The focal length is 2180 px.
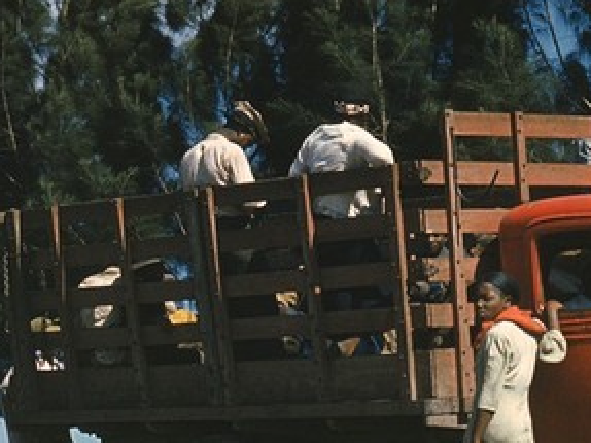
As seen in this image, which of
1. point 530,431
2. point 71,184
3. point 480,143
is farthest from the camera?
point 71,184

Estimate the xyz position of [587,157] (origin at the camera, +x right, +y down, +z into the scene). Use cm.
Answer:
(185, -41, 1372)

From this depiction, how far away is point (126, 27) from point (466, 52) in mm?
5195

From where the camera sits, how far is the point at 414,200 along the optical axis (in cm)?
1255

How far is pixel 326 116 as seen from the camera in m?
27.1

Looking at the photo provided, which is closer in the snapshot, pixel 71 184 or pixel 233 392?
pixel 233 392

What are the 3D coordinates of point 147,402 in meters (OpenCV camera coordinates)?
(-0.95, 1.17, 14.05)

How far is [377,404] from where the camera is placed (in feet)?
40.9

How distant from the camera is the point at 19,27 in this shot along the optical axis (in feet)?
103

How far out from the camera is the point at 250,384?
13.4m

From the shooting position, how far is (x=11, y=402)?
1521 centimetres

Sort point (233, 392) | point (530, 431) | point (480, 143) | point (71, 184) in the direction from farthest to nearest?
point (71, 184), point (480, 143), point (233, 392), point (530, 431)

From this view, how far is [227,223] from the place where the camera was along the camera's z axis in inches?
534

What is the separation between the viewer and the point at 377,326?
490 inches

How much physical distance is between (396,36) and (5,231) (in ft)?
42.2

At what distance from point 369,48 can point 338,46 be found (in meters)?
0.74

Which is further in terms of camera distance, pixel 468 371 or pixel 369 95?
pixel 369 95

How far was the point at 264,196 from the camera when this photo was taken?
13.1m

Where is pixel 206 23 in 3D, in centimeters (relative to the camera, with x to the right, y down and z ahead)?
(-120, -268, 2976)

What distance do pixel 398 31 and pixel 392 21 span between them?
243 mm

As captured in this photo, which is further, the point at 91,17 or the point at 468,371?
the point at 91,17

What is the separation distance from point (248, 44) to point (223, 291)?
16.0m

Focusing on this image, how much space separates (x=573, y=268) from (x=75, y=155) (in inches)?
685
